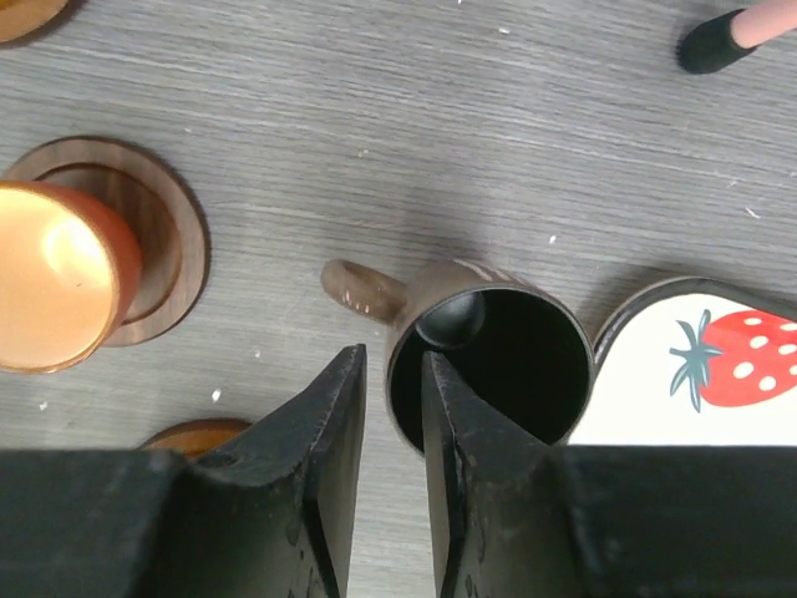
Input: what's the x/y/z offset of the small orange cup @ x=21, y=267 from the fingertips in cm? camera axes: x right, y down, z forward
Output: -12.0, -2.8, 2.3
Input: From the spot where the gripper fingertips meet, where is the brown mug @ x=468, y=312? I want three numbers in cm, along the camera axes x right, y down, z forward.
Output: 3.4, -1.2, 9.3
